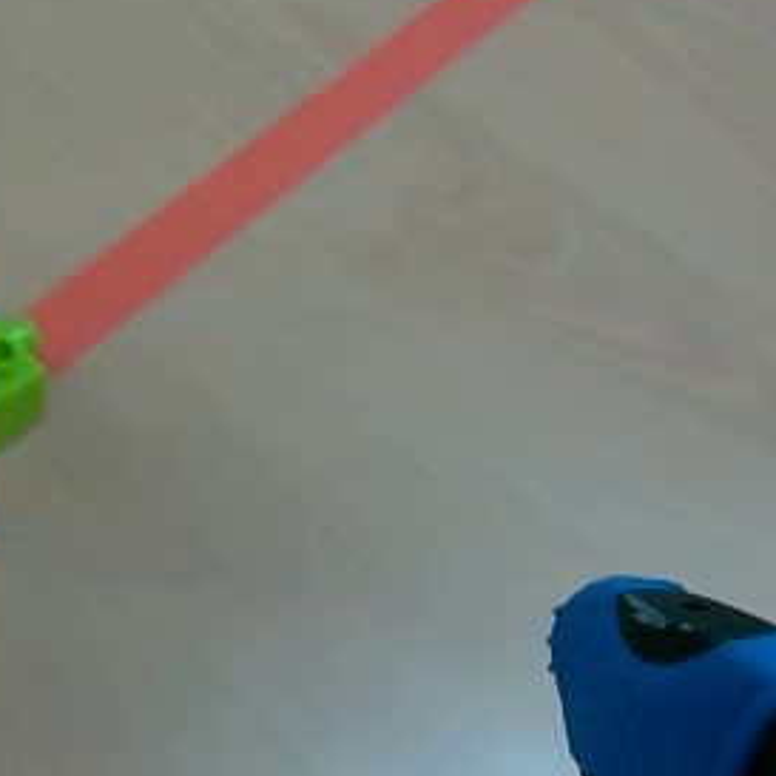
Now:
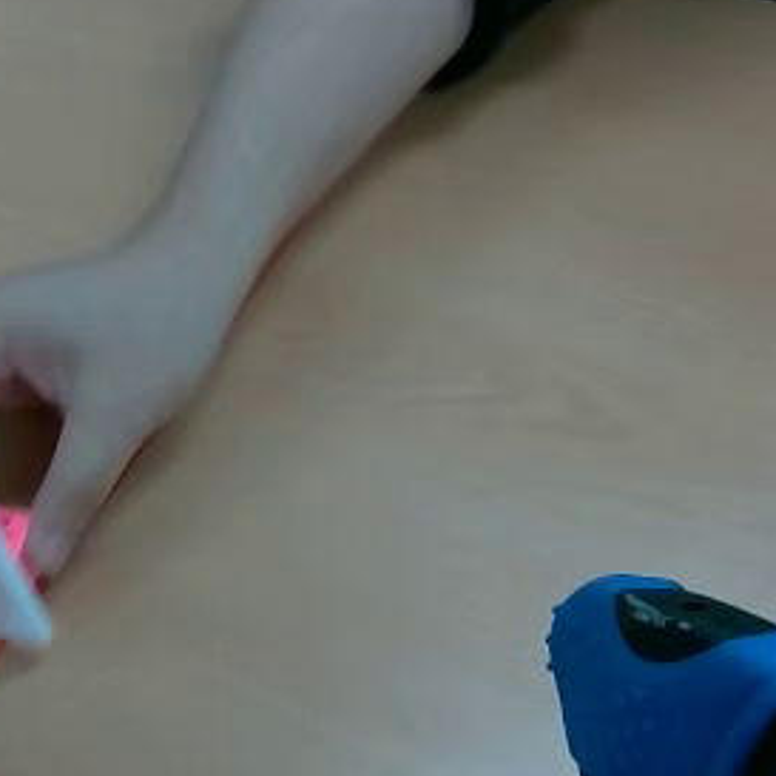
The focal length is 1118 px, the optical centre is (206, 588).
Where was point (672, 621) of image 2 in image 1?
on the gripper
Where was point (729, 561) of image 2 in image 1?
out of view
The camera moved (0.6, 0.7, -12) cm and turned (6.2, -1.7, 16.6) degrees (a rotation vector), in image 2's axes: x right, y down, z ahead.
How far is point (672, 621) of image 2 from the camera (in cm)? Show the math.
In image 1: it moves with the camera, so can't triangulate
Depth by eye ≈ 9.8 cm
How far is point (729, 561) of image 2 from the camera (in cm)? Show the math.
In image 1: out of view, so can't triangulate
Depth by eye ≈ 39.6 cm
